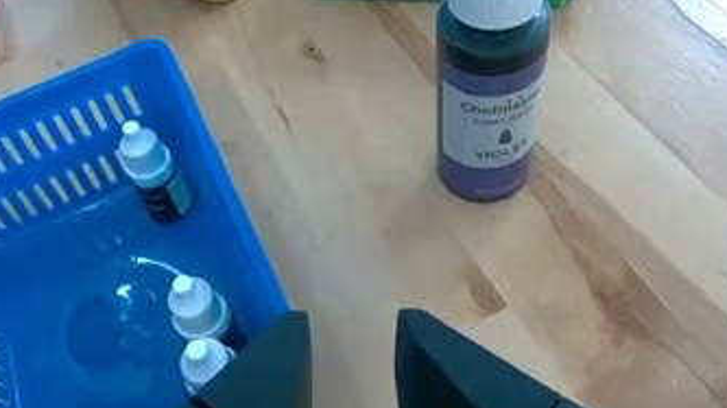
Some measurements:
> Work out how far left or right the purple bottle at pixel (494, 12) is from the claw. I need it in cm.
Right: 4.4 cm
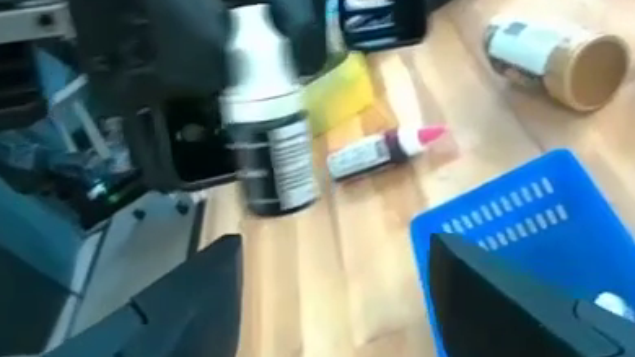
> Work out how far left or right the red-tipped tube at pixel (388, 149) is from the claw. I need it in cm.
Right: 7.4 cm
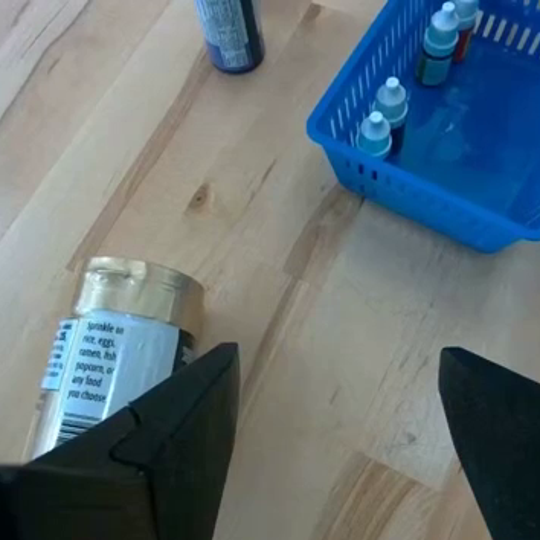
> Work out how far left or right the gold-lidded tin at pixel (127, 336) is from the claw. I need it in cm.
Left: 7.6 cm
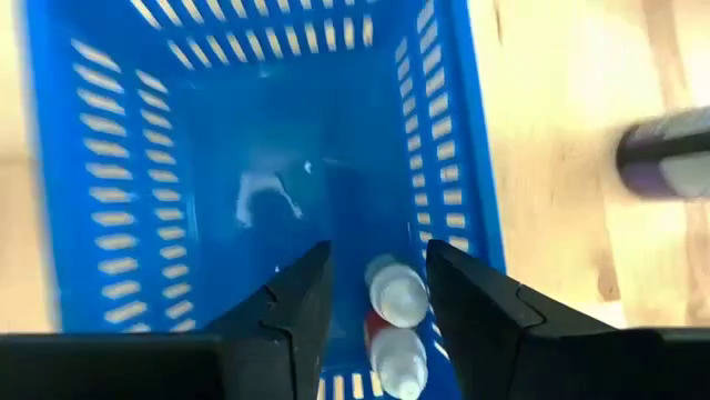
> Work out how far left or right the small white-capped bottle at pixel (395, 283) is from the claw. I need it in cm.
Right: 0.2 cm
